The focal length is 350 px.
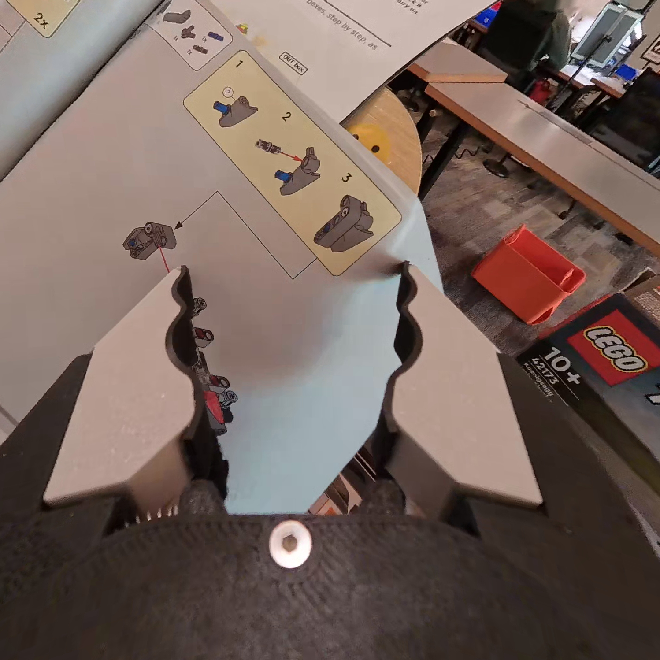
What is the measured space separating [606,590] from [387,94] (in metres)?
0.161

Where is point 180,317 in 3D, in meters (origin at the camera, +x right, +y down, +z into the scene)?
(-0.042, -0.004, 0.096)

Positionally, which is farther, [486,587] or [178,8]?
[178,8]

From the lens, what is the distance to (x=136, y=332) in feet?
0.293

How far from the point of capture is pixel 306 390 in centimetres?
15.5

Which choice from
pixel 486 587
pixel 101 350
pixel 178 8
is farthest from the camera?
pixel 178 8

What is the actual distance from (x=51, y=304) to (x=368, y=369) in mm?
137

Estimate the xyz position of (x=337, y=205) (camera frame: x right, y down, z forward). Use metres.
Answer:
(0.002, -0.048, 0.133)

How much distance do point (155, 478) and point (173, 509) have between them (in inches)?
0.45

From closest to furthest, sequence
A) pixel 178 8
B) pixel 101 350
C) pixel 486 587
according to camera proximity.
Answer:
1. pixel 486 587
2. pixel 101 350
3. pixel 178 8

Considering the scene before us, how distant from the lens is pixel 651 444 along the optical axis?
262 mm

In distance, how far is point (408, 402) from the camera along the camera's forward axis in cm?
7.9

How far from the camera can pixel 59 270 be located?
0.442 feet

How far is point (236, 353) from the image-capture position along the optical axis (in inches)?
5.58

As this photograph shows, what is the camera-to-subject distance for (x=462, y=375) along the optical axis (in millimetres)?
87

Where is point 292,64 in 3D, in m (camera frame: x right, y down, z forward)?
(-0.016, -0.114, 0.142)

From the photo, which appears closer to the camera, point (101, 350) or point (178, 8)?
point (101, 350)

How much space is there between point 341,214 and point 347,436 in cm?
10.2

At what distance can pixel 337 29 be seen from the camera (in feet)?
0.481

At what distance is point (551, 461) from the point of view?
7.1 cm

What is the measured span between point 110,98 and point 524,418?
0.601 ft
